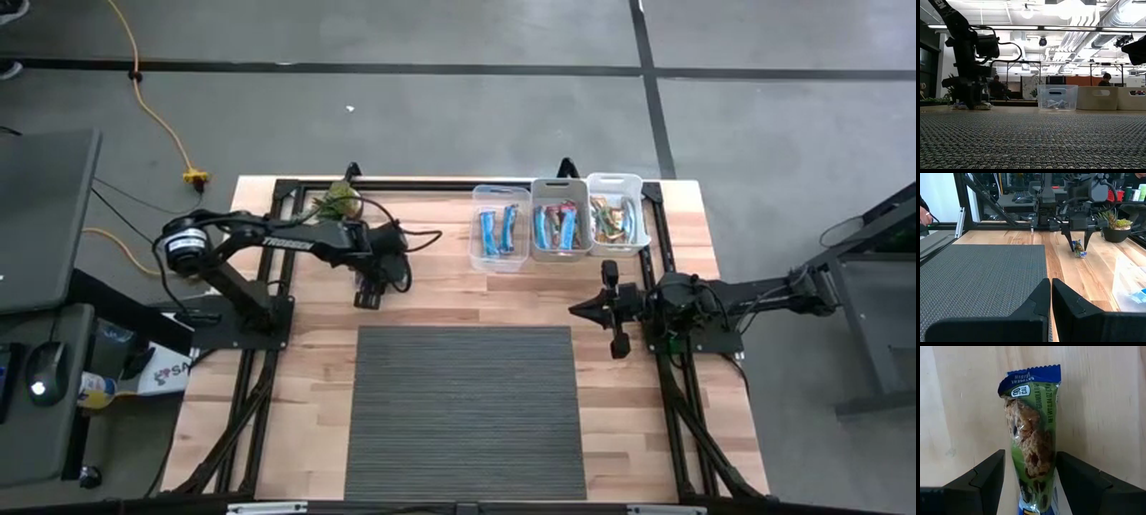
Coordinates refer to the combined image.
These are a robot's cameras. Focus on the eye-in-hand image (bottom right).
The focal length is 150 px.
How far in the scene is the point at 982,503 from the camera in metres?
0.059

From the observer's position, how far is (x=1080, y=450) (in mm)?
109

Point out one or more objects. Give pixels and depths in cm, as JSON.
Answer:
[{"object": "granola bar", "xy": [1031, 435], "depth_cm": 8.4}]

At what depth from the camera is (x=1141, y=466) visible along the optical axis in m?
0.109

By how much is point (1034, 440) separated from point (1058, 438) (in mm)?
30

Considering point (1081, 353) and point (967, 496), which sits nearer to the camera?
point (967, 496)

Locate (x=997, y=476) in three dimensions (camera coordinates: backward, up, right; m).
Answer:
(-0.080, -0.025, -0.019)

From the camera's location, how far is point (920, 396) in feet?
0.357

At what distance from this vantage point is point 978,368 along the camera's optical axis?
0.103 meters

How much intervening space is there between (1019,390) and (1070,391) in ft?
0.126

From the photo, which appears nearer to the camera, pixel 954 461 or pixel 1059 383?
pixel 1059 383

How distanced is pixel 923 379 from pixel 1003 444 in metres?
0.077

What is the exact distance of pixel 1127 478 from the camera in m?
0.111

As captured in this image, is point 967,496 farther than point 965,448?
No

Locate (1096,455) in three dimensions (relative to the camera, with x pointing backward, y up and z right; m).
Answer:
(-0.109, -0.018, 0.044)

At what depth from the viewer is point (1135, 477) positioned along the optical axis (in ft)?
0.363

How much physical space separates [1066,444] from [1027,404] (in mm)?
44

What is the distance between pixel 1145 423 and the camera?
0.104 meters
